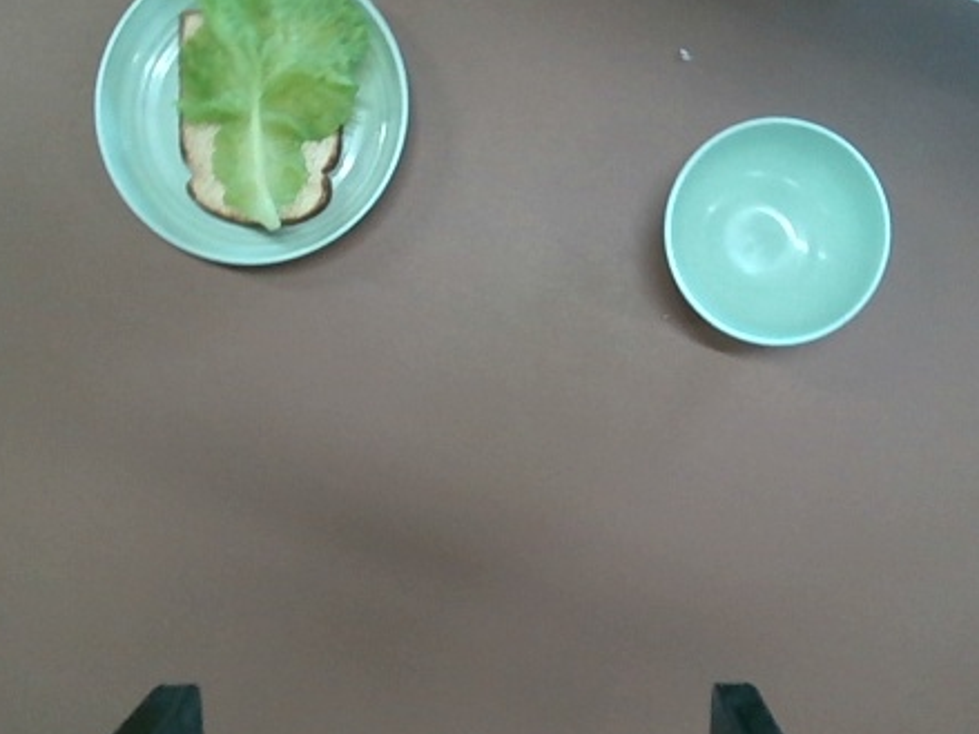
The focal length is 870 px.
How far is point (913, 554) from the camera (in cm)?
56.6
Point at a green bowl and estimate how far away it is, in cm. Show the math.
Position in the image: (779, 233)
Endpoints: (675, 283), (880, 180)
Size in the image = √((880 - 675)² + (283 - 180)²) = 229 px
Actual size ≈ 13.5 cm
Distance from the camera = focal length × actual size / size in the image = 870 × 13.5 / 229 = 51.3 cm
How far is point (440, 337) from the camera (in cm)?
57.0
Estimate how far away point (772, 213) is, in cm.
54.8
